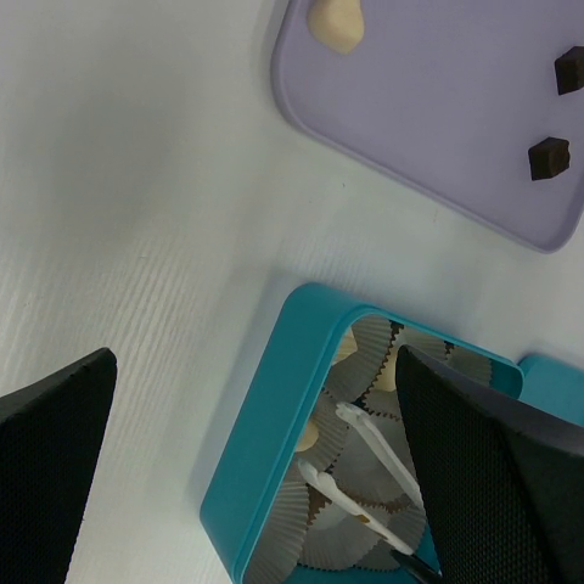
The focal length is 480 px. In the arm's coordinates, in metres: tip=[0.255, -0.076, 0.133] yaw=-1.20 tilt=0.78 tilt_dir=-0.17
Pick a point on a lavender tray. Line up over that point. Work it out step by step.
Lavender tray: at (442, 100)
Where the gripper would land: (149, 280)
Offset right in the picture ≈ 0.200 m
Offset up in the picture ≈ 0.104 m
Picture right, in the arm's axes = (cos(yaw), sin(yaw)) = (cos(-1.20), sin(-1.20)) = (0.362, -0.932)
Picture up, in the arm's axes = (-sin(yaw), cos(yaw)) = (0.932, 0.362)
Move = offset right * picture right + offset up * picture up = 0.200 * (0.362, -0.932) + 0.104 * (0.932, 0.362) = (0.169, -0.149) m
Target = tip + move = (0.255, -0.076) + (0.169, -0.149) = (0.424, -0.225) m
Distance to move = sqrt(0.169^2 + (-0.149)^2) = 0.225 m
Lined up already (within 0.02 m)? 0.225 >= 0.02, so no
